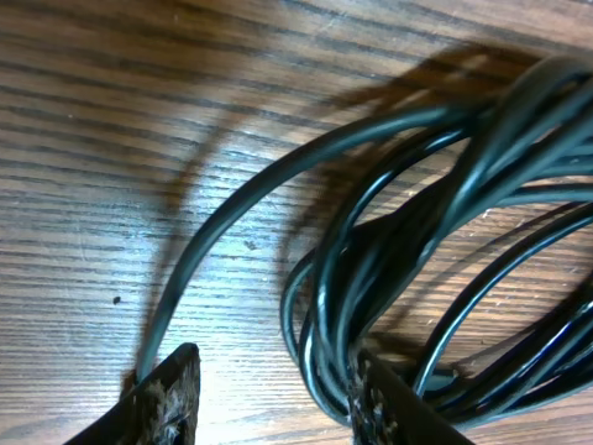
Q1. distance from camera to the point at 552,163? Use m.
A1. 0.083 metres

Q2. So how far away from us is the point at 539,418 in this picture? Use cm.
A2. 20.3 centimetres

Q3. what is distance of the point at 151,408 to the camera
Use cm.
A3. 6.2 centimetres

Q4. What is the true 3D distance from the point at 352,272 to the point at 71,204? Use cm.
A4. 6.7 centimetres

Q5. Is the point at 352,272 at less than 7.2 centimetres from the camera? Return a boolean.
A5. false

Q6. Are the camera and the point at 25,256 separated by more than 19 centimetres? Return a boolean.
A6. false

